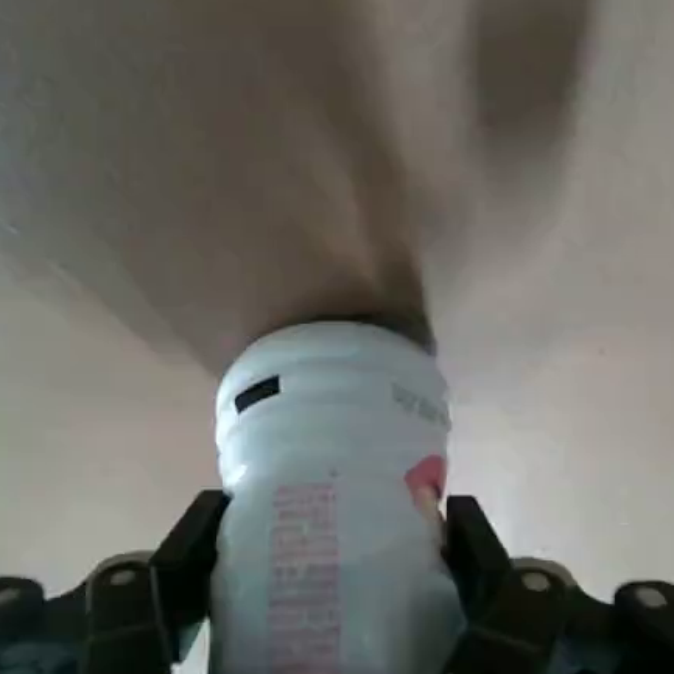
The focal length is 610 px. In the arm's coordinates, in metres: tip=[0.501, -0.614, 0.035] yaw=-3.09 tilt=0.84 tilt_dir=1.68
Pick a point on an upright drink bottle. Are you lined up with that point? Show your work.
Upright drink bottle: pixel (329, 530)
Spot straight below the gripper: (338, 382)
Gap right in the picture ≈ -0.001 m
Gap up in the picture ≈ 0.042 m, ignoring height (the point only appears below the landing spot because of the viewpoint)
Picture right, in the arm's axes = (cos(yaw), sin(yaw)) = (cos(-3.09), sin(-3.09)) = (-0.999, -0.052)
Picture up, in the arm's axes = (-sin(yaw), cos(yaw)) = (0.052, -0.999)
Move = gap right × picture right + gap up × picture up = -0.001 × (-0.999, -0.052) + 0.042 × (0.052, -0.999) = (0.003, -0.042) m
Goal = tip + move = (0.501, -0.614) + (0.003, -0.042) = (0.504, -0.656) m
Distance to move = √(0.003² + (-0.042)²) = 0.042 m
Lined up (within 0.02 m)? 0.042 ≥ 0.02, so no
